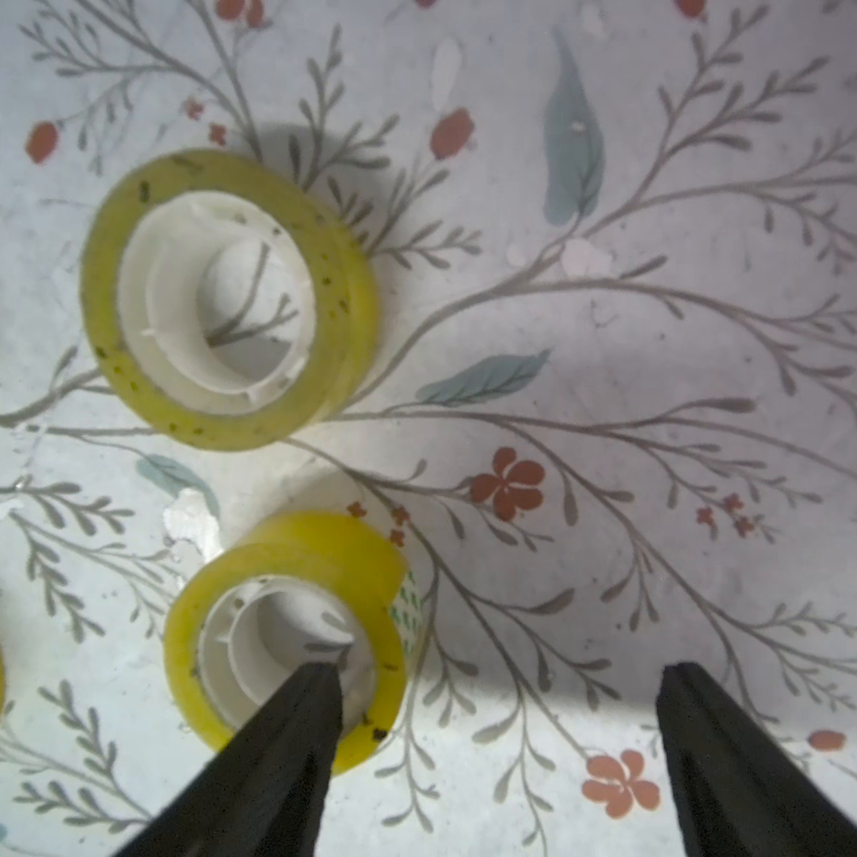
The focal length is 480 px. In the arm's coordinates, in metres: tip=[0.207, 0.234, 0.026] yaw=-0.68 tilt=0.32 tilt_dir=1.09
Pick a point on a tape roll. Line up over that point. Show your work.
Tape roll: pixel (206, 227)
Going straight down, the gripper lands at: (505, 643)
Offset right in the picture ≈ -0.056 m
Offset up in the picture ≈ 0.083 m
Picture right, in the arm's axes = (cos(yaw), sin(yaw)) = (cos(-0.68), sin(-0.68)) = (0.778, -0.629)
Picture up, in the arm's axes = (-sin(yaw), cos(yaw)) = (0.629, 0.778)
Move = offset right * picture right + offset up * picture up = -0.056 * (0.778, -0.629) + 0.083 * (0.629, 0.778) = (0.009, 0.100) m
New position = tip + move = (0.207, 0.234) + (0.009, 0.100) = (0.216, 0.334) m
Length of the move = sqrt(0.009^2 + 0.100^2) = 0.100 m
Lined up before moving (within 0.02 m)? 0.100 >= 0.02, so no
